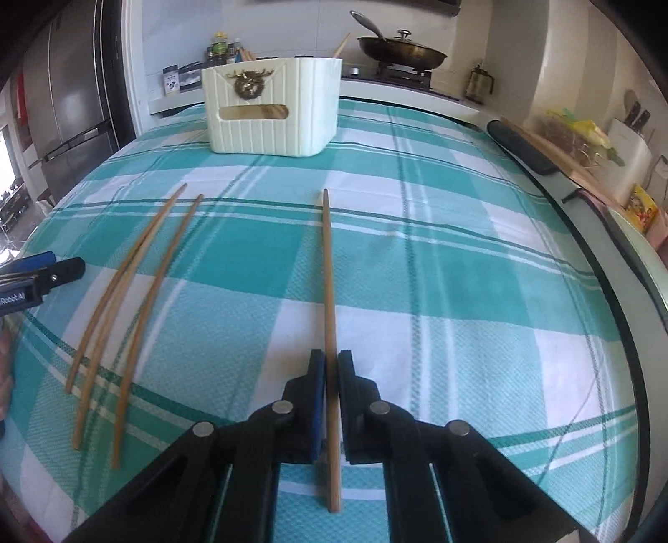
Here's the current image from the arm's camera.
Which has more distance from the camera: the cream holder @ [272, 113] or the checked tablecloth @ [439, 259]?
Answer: The cream holder.
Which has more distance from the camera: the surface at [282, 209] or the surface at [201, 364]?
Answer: The surface at [282, 209].
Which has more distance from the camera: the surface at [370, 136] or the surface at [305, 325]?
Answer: The surface at [370, 136].
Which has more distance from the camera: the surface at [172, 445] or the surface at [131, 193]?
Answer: The surface at [131, 193].
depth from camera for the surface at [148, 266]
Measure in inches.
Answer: It's roughly 6.3 inches from the lens.
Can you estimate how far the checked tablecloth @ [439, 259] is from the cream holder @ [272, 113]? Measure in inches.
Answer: Approximately 9.4 inches.
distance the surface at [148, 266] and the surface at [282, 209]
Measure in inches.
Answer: Around 4.7 inches, point to point.
